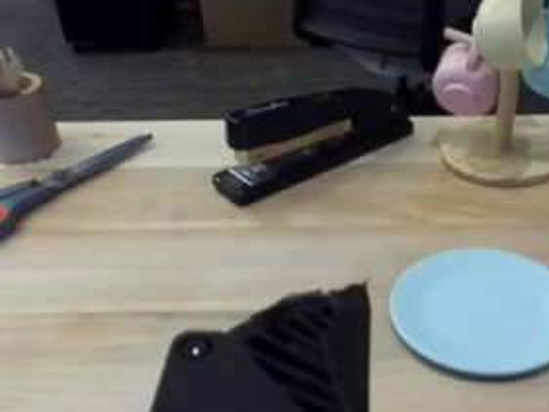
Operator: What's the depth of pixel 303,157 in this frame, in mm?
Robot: Approximately 581 mm.
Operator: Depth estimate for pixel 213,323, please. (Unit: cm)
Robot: I'd estimate 44.2 cm.
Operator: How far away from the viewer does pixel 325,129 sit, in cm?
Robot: Close to 57.9 cm.
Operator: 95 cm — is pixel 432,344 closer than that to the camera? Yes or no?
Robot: Yes
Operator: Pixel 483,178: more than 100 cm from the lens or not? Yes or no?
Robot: No
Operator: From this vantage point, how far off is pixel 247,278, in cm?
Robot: That's 47.6 cm.
